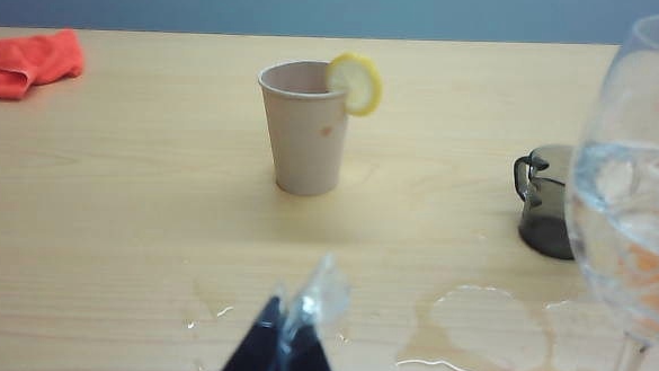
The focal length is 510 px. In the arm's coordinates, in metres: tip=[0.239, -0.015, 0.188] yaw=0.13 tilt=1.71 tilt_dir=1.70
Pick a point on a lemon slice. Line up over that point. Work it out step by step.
Lemon slice: pixel (356, 84)
Where the gripper would land: below the image
Gap right in the image: about 0.023 m
Gap up in the image: about 0.273 m
Image right, in the arm's axes = (cos(yaw), sin(yaw)) = (cos(0.13), sin(0.13)) = (0.992, 0.130)
Image up, in the arm's axes = (-sin(yaw), cos(yaw)) = (-0.130, 0.992)
Move = gap right * image right + gap up * image up = 0.023 * (0.992, 0.130) + 0.273 * (-0.130, 0.992) = (-0.013, 0.274) m
Target = tip + move = (0.239, -0.015) + (-0.013, 0.274) = (0.226, 0.259) m
Distance to move = sqrt((-0.013)^2 + 0.274^2) = 0.274 m
Lined up already (within 0.02 m)? 0.274 >= 0.02, so no
